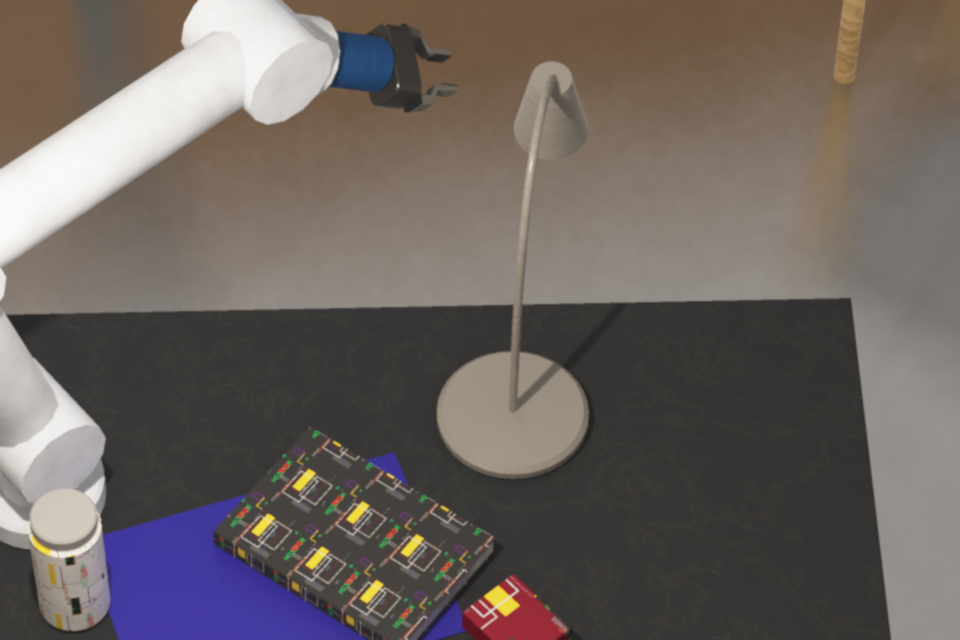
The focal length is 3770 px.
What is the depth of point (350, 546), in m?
3.680
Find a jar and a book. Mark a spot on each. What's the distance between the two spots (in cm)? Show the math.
Jar: at (69, 559), depth ≈ 354.0 cm
Book: at (354, 541), depth ≈ 368.4 cm
Offset in the image plane ≈ 26.3 cm
Depth offset = 368.4 − 354.0 = 14.4 cm
Total distance = √(offset in the image plane² + depth offset²) = √(26.3² + 14.4²) = 30.0 cm
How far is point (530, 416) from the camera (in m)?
3.786
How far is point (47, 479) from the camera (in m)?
3.622
